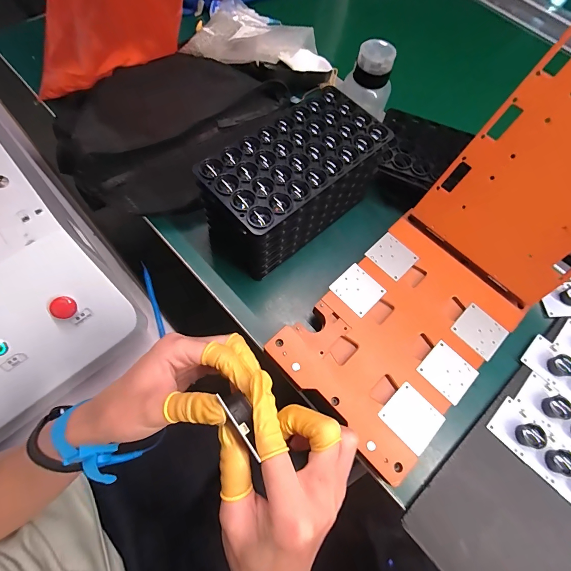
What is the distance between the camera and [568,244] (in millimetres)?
299

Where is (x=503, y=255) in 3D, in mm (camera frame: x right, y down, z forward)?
(229, -31, 328)

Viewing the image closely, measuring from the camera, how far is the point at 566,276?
0.307 meters

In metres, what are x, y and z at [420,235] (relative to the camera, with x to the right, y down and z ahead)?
(0.161, -0.059, 0.370)

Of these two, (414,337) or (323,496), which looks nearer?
(323,496)

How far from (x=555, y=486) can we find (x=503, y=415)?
0.073 m

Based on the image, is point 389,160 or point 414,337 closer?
point 414,337

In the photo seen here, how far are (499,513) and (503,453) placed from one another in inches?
2.10

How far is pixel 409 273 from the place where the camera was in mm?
351

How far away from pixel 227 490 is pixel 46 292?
37.1 cm

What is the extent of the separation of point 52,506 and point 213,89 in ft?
1.827

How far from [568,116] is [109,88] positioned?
521 millimetres

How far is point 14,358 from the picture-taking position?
0.407 meters

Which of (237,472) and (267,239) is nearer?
(237,472)

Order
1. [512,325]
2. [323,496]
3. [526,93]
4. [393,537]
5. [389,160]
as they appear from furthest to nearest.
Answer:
[393,537] → [389,160] → [512,325] → [526,93] → [323,496]

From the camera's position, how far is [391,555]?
2.209 feet

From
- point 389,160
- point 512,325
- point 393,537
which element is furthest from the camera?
point 393,537

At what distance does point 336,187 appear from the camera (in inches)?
13.05

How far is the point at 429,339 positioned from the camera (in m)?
0.323

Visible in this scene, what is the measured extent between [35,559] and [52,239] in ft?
1.171

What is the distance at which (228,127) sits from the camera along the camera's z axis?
41.4 cm

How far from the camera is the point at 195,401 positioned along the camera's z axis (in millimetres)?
205

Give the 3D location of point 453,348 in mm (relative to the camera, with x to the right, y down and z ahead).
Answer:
(172, 64, 320)
